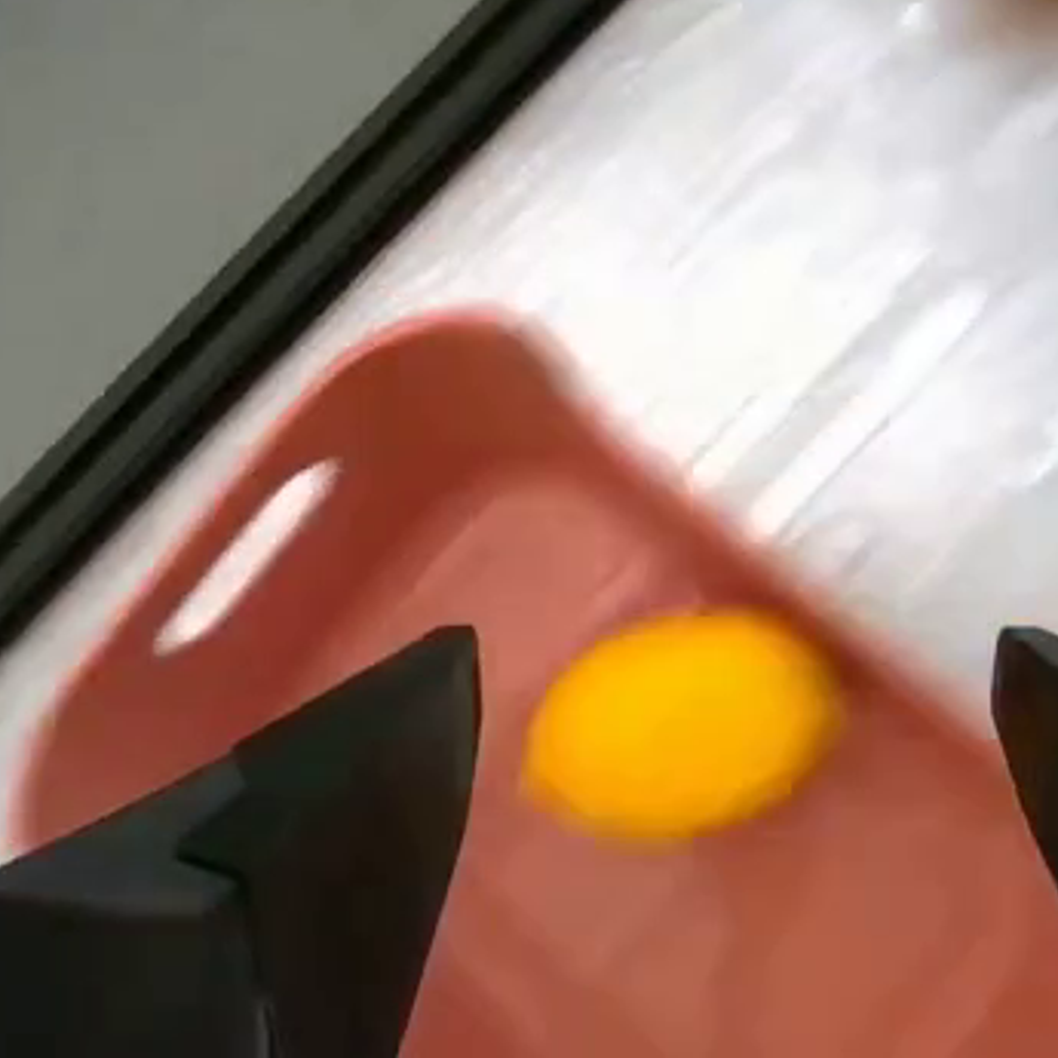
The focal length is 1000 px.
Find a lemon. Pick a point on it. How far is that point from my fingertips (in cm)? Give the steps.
Where the fingertips would meet: pixel (744, 689), depth ≈ 11.0 cm
Lemon: pixel (688, 719), depth ≈ 19.7 cm
Ahead = object depth - fingertip depth = 19.7 - 11.0 = 8.7 cm
Right of the fingertips ≈ -0.3 cm
Down from the fingertips ≈ 2.1 cm
Distance = sqrt(ahead^2 + right^2 + down^2) = sqrt(8.7^2 + (-0.3)^2 + 2.1^2) = 9.0 cm
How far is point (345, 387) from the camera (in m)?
0.189
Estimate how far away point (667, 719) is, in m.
0.198
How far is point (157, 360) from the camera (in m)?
0.262
